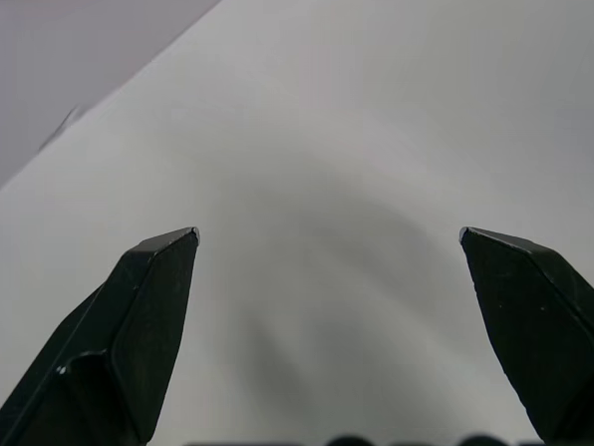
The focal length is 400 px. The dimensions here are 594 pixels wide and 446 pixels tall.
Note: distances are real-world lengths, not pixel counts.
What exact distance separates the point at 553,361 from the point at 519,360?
0.034 feet

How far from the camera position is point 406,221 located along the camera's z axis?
160 mm

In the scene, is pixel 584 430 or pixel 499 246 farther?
pixel 499 246

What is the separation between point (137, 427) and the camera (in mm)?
66

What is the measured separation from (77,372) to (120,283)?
16 mm

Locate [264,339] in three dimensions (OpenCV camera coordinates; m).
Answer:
(-0.012, 0.044, 0.149)

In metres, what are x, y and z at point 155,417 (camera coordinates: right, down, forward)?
(-0.026, 0.036, 0.072)

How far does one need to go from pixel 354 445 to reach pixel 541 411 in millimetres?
40

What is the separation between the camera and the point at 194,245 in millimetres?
101

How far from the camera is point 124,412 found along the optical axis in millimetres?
64

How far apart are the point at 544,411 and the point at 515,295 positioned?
21 mm

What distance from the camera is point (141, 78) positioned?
0.28 metres

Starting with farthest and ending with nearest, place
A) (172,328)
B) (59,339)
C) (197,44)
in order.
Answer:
(197,44)
(172,328)
(59,339)

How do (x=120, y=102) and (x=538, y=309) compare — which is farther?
(x=120, y=102)

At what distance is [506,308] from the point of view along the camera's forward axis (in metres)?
0.08

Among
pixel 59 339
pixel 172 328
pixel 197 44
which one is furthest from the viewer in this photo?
pixel 197 44

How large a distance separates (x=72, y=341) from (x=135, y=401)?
1.4 cm

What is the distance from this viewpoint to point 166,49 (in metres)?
0.28

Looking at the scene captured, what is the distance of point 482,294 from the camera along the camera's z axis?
91 millimetres

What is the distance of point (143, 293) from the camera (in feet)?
0.22

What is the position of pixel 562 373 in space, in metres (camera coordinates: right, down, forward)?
(0.045, 0.026, 0.066)
